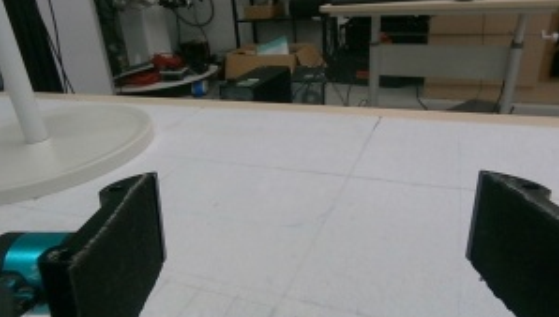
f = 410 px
Prompt: What's the distance from my viewpoint to point <261, 77>?
Options: 1.84 metres | 3.40 metres | 6.28 metres
Response: 1.84 metres

Prompt: How far from the camera would you say point <6, 147> is?
Options: 0.23 metres | 0.36 metres
Response: 0.36 metres

Prompt: Which is nearer to the camera, would you say: point <242, 57> or point <492, 68>?
Options: point <492, 68> | point <242, 57>
Response: point <492, 68>

